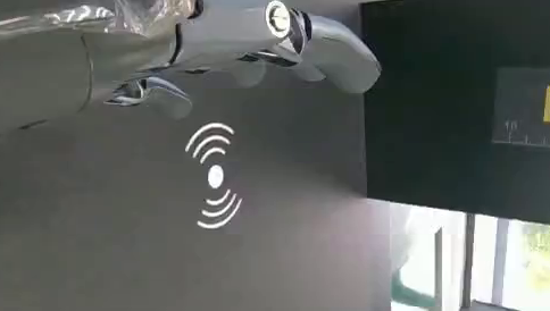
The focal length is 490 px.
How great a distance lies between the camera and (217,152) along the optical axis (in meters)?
0.25

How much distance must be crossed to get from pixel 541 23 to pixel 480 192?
4.28 inches

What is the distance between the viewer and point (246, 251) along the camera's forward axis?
28.0 cm

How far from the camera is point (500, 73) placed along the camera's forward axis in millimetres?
306

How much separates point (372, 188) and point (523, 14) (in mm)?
154

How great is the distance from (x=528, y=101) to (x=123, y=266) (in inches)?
9.83

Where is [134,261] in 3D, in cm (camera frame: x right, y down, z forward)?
(-6.3, 4.7, 21.1)

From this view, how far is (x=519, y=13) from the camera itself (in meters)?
0.29

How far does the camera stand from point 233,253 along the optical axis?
271 millimetres

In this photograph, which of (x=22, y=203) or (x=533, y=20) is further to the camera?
(x=533, y=20)

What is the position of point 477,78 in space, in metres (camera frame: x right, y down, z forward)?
(0.127, -0.047, 0.314)

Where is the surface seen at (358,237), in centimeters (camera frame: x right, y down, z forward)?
(6.7, 6.7, 39.3)

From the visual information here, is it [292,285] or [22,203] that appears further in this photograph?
[292,285]

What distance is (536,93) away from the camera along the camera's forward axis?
11.63 inches

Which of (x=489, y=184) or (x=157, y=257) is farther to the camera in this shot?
(x=489, y=184)

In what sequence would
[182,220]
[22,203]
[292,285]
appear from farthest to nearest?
[292,285] → [182,220] → [22,203]

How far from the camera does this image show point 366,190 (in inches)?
15.39

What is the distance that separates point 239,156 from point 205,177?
2.9 cm

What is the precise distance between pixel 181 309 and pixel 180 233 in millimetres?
40

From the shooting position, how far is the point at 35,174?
0.559 feet

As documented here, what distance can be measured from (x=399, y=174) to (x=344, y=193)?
0.138ft

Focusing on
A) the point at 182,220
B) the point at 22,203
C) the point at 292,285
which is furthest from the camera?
the point at 292,285

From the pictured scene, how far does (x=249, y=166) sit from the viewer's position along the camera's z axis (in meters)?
0.28
